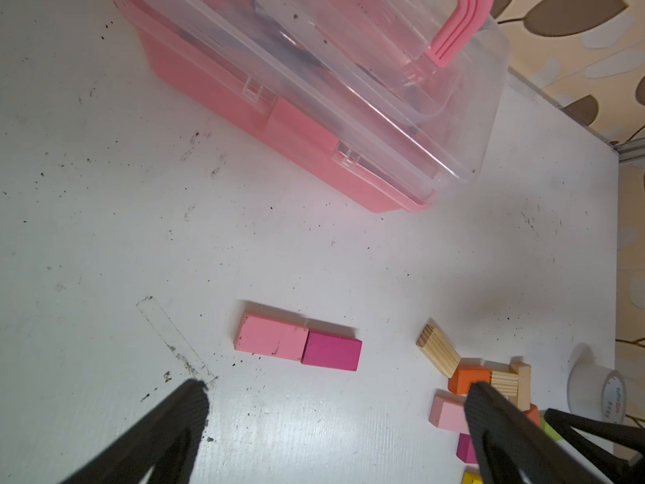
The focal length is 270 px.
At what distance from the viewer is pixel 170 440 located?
0.256 feet

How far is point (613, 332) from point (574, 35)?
523 millimetres

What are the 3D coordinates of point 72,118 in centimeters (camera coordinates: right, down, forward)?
(-18.2, -8.5, 20.8)

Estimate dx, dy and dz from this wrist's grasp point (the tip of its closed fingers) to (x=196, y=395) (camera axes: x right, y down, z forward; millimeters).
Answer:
(-47, -3, -4)

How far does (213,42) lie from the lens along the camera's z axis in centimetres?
16.5

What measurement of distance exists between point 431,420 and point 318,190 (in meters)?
0.29

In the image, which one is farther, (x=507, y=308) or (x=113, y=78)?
(x=507, y=308)

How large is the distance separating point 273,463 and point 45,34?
1.199 feet

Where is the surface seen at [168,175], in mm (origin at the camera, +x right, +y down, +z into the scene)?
(-125, -51, 230)

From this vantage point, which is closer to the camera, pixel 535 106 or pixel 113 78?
pixel 113 78

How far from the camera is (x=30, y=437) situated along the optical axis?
192mm

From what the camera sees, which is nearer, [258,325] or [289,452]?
[258,325]

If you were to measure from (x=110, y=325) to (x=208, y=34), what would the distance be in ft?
0.66

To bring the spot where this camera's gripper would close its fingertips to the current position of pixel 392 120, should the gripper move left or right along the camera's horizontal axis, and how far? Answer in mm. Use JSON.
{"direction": "right", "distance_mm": 39}

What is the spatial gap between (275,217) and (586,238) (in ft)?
1.95

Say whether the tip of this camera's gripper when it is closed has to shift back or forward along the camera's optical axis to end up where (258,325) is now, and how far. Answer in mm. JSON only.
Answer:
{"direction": "forward", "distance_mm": 141}

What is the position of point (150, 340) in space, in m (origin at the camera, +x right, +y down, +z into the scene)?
(-0.134, 0.072, 0.220)

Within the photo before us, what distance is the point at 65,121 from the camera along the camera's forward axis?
0.21 meters

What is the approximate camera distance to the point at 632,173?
1.879 ft

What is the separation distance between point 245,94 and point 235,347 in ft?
0.60

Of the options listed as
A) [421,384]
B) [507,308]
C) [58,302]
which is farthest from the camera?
[507,308]

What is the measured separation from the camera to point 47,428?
0.20 metres

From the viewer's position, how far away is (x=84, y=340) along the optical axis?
0.20 m

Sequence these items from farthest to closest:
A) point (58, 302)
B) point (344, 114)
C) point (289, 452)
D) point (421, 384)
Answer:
point (421, 384) → point (289, 452) → point (58, 302) → point (344, 114)

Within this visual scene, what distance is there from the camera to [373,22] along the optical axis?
166mm

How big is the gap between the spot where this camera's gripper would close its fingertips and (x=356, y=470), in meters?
0.26

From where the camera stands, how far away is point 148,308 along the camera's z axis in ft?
0.72
